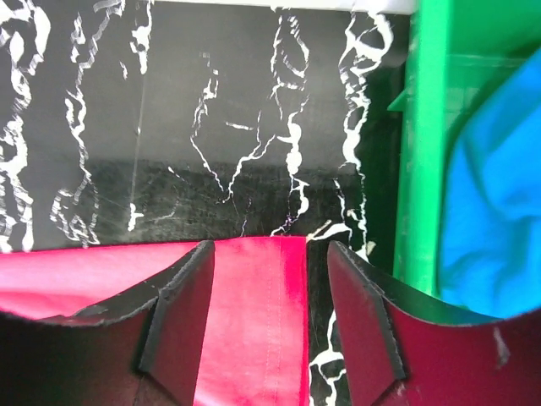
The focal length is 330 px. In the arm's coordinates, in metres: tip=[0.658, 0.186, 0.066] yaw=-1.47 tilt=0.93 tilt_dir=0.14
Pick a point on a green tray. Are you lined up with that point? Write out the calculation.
Green tray: pixel (468, 44)
Where the gripper would land, going straight down: (275, 244)
Error right in the image ≈ 0.105 m
Error up in the image ≈ 0.107 m
Image right, in the arm's axes = (cos(yaw), sin(yaw)) = (cos(-1.47), sin(-1.47)) = (0.101, -0.995)
Image up, in the arm's axes = (-sin(yaw), cos(yaw)) = (0.995, 0.101)
Move = error right × image right + error up × image up = 0.105 × (0.101, -0.995) + 0.107 × (0.995, 0.101) = (0.117, -0.094) m
Target = tip + move = (0.658, 0.186) + (0.117, -0.094) = (0.775, 0.092) m
Distance to move = √(0.117² + (-0.094)²) = 0.150 m
Lined up (within 0.02 m)? 0.150 ≥ 0.02, so no
